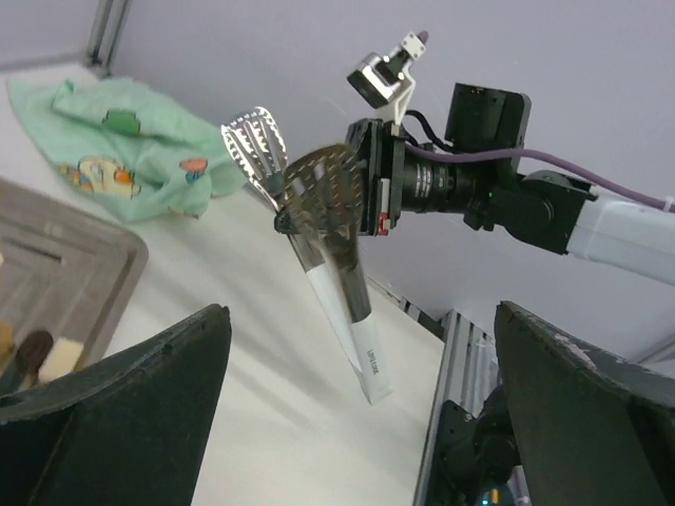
> What size is the green printed cloth at <134, 152> along its longest edge (centimeters)?
about 28.7 cm
